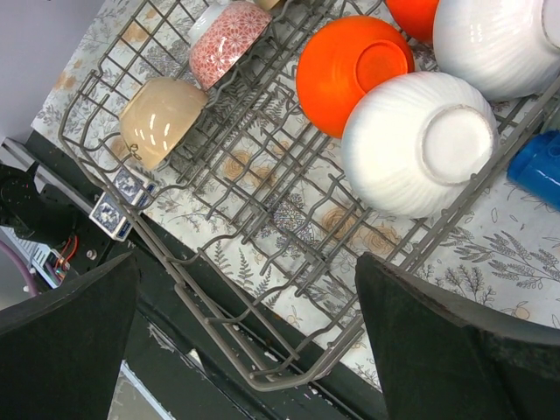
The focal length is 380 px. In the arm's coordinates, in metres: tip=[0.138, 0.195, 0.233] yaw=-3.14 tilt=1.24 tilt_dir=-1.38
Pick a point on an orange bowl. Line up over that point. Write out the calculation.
Orange bowl: at (357, 54)
Going straight down, the gripper lands at: (368, 303)
Error right in the picture ≈ 0.029 m, ignoring height (the point only appears left of the landing spot because of the viewpoint)
Error up in the picture ≈ 0.188 m
Picture right, in the arm's axes = (cos(yaw), sin(yaw)) = (cos(-3.14), sin(-3.14)) = (-1.000, -0.002)
Picture up, in the arm's axes = (-sin(yaw), cos(yaw)) = (0.002, -1.000)
Move = error right · picture right + error up · picture up = 0.029 · (-1.000, -0.002) + 0.188 · (0.002, -1.000) = (-0.029, -0.188) m
Target = tip + move = (0.138, 0.195) + (-0.029, -0.188) = (0.109, 0.007) m
Length of the move = √((-0.029)² + (-0.188)²) = 0.190 m
Lined up before moving (within 0.02 m)? 0.190 ≥ 0.02, so no
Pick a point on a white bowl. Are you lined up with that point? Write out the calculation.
White bowl: at (421, 133)
Going straight down, the gripper lands at: (368, 303)
Error right in the picture ≈ 0.066 m
Error up in the picture ≈ 0.102 m
Picture right, in the arm's axes = (cos(yaw), sin(yaw)) = (cos(-3.14), sin(-3.14)) = (-1.000, -0.002)
Picture up, in the arm's axes = (-sin(yaw), cos(yaw)) = (0.002, -1.000)
Move = error right · picture right + error up · picture up = 0.066 · (-1.000, -0.002) + 0.102 · (0.002, -1.000) = (-0.066, -0.102) m
Target = tip + move = (0.138, 0.195) + (-0.066, -0.102) = (0.072, 0.093) m
Length of the move = √((-0.066)² + (-0.102)²) = 0.121 m
Lined up (within 0.02 m)? 0.121 ≥ 0.02, so no
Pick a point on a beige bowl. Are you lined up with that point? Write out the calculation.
Beige bowl: at (158, 115)
Going straight down, the gripper lands at: (368, 303)
Error right in the picture ≈ -0.179 m
Error up in the picture ≈ 0.194 m
Picture right, in the arm's axes = (cos(yaw), sin(yaw)) = (cos(-3.14), sin(-3.14)) = (-1.000, -0.002)
Picture up, in the arm's axes = (-sin(yaw), cos(yaw)) = (0.002, -1.000)
Move = error right · picture right + error up · picture up = -0.179 · (-1.000, -0.002) + 0.194 · (0.002, -1.000) = (0.179, -0.194) m
Target = tip + move = (0.138, 0.195) + (0.179, -0.194) = (0.317, 0.001) m
Length of the move = √(0.179² + (-0.194)²) = 0.264 m
Lined up (within 0.02 m)? 0.264 ≥ 0.02, so no
